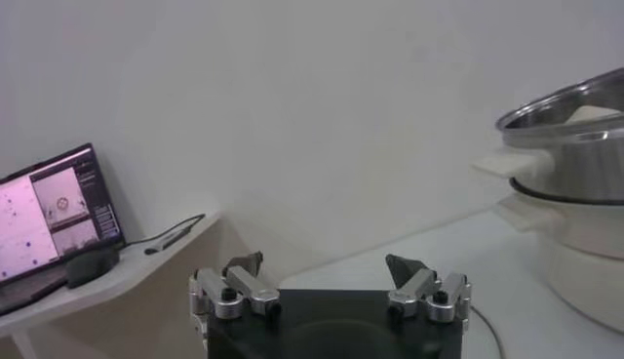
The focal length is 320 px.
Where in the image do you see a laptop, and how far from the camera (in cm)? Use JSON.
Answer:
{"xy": [58, 211], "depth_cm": 77.6}

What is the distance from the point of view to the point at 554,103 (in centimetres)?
41.8

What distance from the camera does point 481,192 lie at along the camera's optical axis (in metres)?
0.674

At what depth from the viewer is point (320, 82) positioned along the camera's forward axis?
673mm

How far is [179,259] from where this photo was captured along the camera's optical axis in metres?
0.784

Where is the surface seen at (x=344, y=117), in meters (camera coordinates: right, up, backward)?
(0.066, 0.134, -0.680)

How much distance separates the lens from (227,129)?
71.6 cm

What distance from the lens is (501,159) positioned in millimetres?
331

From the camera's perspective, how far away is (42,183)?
77.6cm

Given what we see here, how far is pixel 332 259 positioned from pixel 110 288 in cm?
44.2

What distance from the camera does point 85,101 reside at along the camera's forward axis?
749mm

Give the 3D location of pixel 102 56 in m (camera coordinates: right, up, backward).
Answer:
(-0.479, 0.283, -0.722)

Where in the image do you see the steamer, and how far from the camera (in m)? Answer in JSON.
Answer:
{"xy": [574, 127], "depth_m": 0.257}

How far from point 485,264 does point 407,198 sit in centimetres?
22.2

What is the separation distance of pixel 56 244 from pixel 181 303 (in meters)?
0.340

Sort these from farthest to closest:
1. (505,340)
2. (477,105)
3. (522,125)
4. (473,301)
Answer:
(477,105), (473,301), (522,125), (505,340)

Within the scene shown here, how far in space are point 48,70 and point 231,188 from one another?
1.693 ft

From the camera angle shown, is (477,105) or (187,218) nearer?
(477,105)

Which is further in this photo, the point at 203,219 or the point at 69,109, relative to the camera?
the point at 69,109
